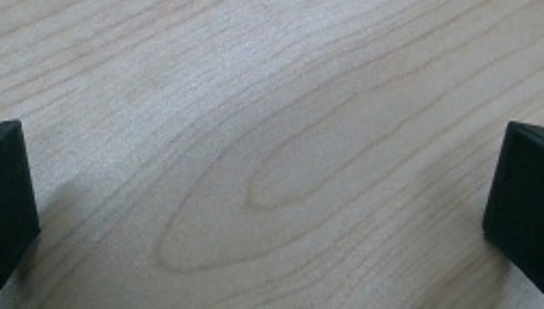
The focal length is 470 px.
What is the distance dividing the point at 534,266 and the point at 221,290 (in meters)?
0.05

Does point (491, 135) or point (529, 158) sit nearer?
point (529, 158)

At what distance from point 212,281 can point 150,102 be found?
4.2cm

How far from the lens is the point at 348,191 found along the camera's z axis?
10.0 centimetres

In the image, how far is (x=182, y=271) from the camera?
90 millimetres

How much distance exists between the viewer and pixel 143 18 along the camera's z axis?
0.11m

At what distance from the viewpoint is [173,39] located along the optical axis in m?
0.11

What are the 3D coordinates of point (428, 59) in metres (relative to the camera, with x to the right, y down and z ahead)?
(0.037, -0.023, 0.114)

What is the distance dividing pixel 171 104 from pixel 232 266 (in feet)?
0.12

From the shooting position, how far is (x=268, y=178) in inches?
3.90

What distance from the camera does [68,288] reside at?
0.283 ft

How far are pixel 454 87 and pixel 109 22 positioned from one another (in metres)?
0.08

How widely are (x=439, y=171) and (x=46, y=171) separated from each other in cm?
8.4

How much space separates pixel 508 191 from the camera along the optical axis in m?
0.08

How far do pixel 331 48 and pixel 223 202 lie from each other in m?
0.05

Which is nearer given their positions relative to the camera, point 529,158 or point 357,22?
point 529,158

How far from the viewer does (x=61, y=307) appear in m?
0.09

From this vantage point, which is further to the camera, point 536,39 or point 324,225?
point 536,39

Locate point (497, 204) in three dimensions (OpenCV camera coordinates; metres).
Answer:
(0.042, 0.009, 0.091)

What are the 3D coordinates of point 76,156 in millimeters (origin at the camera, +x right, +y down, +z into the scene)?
(-42, 0, 97)

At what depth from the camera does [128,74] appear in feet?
0.34
